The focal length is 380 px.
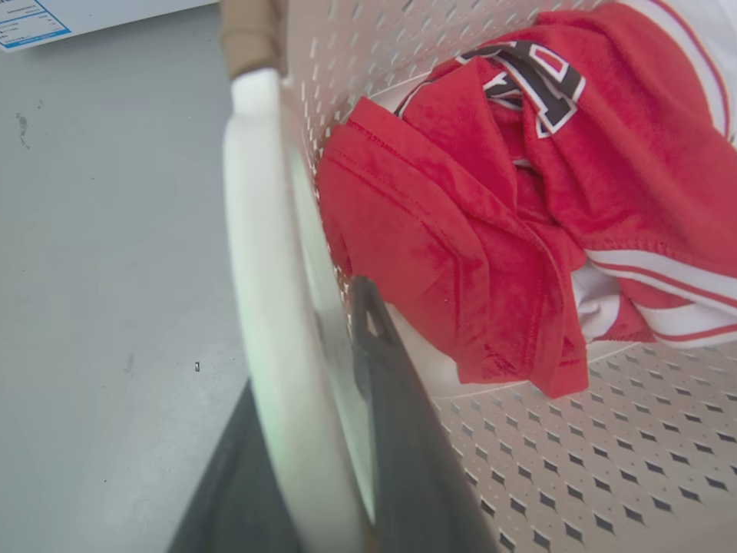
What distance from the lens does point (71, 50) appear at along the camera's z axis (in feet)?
1.20

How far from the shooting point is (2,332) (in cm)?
36.6

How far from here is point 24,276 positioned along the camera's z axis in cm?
36.9

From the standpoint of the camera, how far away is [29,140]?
1.206 ft

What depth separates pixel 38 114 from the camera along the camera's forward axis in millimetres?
367

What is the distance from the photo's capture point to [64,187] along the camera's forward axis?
373mm

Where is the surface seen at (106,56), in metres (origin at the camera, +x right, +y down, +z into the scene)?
(-0.282, -0.237, 0.372)

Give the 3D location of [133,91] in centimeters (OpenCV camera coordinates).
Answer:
(-24.8, -19.6, 37.2)

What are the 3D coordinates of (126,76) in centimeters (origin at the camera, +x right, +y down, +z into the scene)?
(-25.8, -21.4, 37.3)

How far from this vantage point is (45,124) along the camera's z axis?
36.9 centimetres

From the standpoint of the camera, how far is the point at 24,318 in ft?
1.21

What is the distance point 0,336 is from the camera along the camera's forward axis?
0.36 m

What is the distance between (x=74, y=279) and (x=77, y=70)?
0.745 feet
